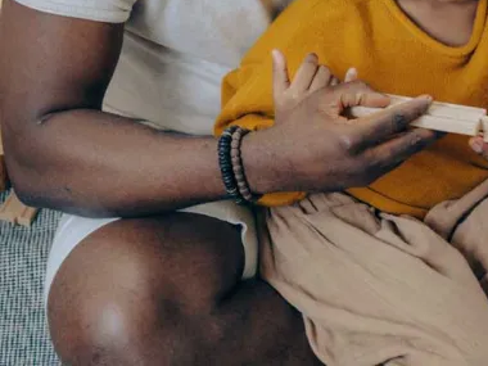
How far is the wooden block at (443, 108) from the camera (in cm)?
121.9
